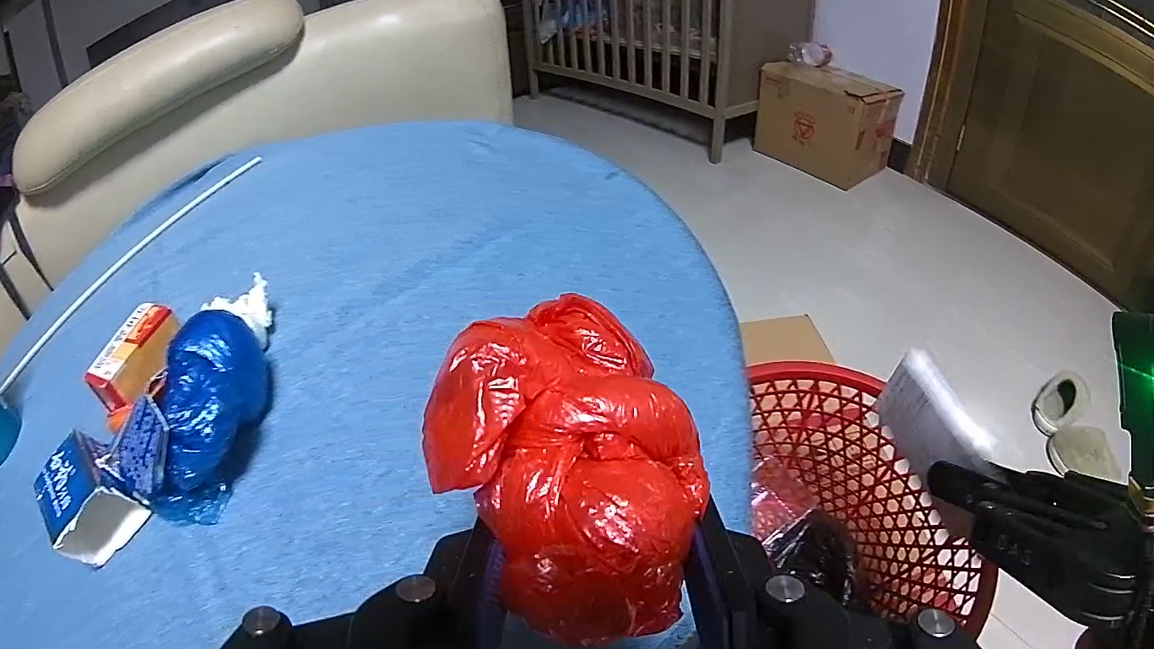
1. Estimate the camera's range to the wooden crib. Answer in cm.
173.4
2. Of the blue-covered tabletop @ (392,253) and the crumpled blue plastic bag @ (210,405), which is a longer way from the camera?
blue-covered tabletop
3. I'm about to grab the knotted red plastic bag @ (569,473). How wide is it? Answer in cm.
4.9
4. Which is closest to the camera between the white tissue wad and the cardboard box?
white tissue wad
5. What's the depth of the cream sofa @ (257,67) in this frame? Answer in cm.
63.0
